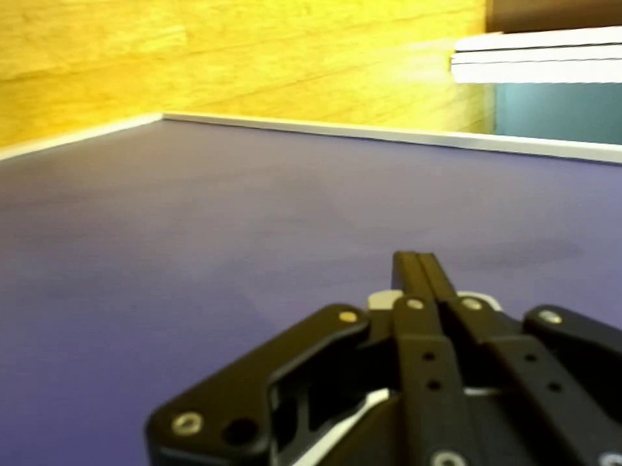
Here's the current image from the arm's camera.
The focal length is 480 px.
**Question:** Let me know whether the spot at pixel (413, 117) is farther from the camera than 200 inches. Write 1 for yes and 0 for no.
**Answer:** 0

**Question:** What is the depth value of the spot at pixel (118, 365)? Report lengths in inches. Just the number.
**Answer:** 11.5

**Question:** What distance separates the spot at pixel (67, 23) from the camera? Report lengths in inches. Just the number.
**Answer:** 42.4

